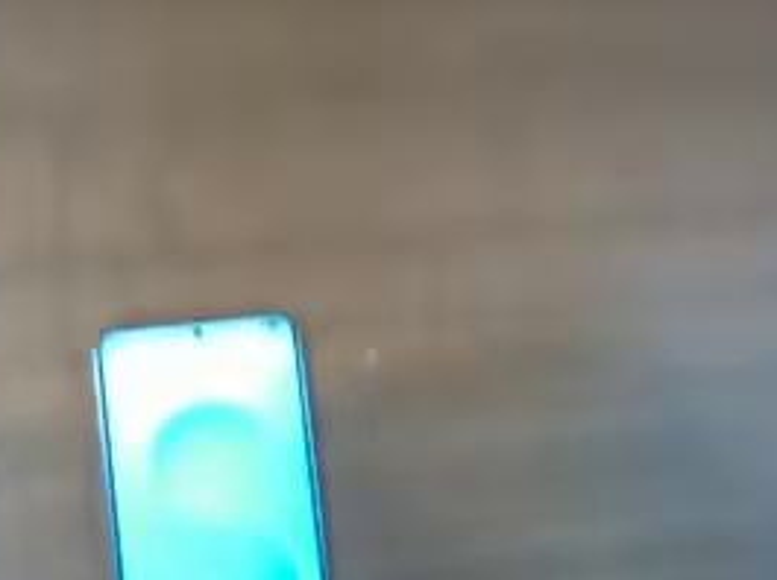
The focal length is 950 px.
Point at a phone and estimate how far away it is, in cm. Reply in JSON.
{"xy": [206, 414], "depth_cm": 33.9}
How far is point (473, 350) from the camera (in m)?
0.363
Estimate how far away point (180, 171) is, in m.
0.352
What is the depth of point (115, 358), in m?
0.335
